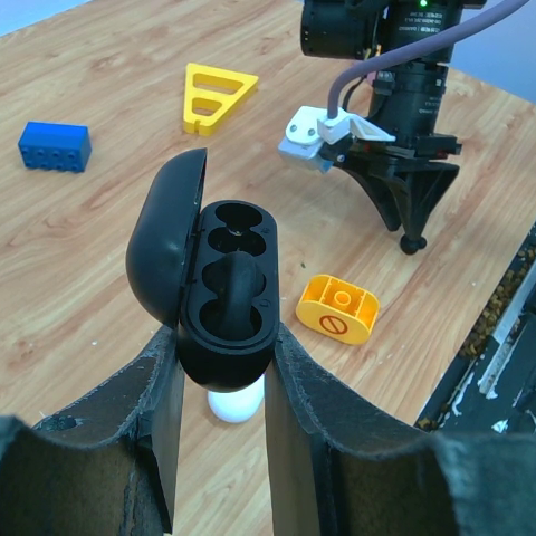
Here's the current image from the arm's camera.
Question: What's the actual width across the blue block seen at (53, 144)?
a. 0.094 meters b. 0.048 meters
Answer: b.

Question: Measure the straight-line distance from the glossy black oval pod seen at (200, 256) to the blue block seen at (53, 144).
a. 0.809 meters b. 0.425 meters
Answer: b.

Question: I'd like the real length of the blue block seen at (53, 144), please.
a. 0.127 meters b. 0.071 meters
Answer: b.

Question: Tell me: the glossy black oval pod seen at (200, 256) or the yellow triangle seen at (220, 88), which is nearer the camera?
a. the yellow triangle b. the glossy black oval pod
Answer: b.

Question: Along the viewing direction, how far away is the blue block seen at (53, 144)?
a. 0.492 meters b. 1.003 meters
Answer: a.

